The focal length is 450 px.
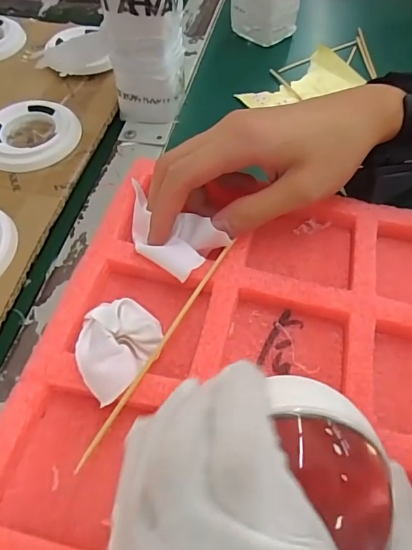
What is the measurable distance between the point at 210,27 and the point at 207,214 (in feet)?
0.908

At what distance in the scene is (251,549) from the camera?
0.134 metres

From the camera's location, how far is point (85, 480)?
0.235 m

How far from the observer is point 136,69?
0.323 meters

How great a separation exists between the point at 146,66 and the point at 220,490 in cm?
28.4

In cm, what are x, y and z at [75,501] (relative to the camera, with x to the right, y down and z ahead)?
(-5.4, 9.4, 23.1)

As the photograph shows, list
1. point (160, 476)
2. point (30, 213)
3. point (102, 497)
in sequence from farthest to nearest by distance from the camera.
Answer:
point (30, 213)
point (102, 497)
point (160, 476)

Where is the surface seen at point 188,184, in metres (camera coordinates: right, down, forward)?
(-0.009, -0.054, 0.251)

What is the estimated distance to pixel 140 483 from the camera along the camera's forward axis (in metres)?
0.168

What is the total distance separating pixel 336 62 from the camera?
406mm

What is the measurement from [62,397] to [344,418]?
5.64 inches

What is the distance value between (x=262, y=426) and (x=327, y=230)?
16.9cm

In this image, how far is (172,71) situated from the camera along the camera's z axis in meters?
0.328

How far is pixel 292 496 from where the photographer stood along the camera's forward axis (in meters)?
0.142

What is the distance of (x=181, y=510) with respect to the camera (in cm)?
14.5

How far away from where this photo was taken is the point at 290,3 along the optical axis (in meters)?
0.397

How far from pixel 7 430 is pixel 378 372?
0.606 ft

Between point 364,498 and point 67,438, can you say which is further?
point 67,438

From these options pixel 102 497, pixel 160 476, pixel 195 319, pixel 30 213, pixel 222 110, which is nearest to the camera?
pixel 160 476

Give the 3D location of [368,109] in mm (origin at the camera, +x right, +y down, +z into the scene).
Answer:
(102, -104, 254)

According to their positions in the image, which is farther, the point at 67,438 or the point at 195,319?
the point at 195,319

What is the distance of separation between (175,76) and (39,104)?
0.113m

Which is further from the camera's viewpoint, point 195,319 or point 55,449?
point 195,319
